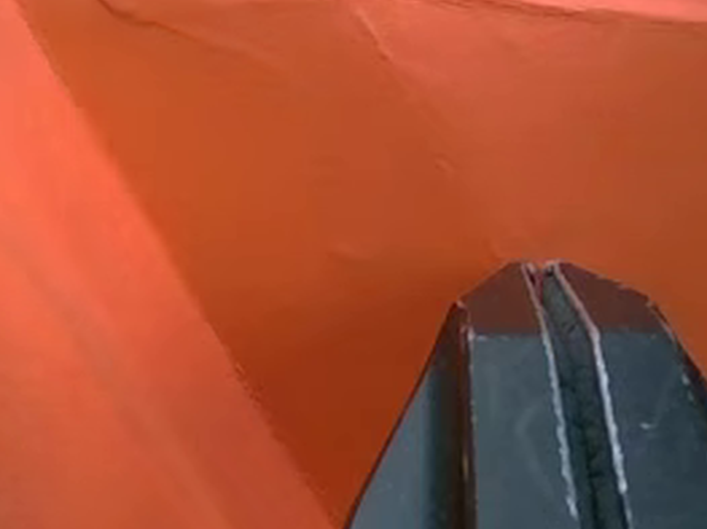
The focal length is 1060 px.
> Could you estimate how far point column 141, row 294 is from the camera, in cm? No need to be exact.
approx. 10 centimeters
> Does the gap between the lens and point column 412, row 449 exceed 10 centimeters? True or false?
false
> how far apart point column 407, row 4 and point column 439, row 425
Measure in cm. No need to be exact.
approx. 6 centimeters
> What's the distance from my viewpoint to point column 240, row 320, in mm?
approx. 103 millimeters
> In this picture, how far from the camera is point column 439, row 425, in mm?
approx. 72 millimeters
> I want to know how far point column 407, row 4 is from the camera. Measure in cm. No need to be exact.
approx. 11 centimeters
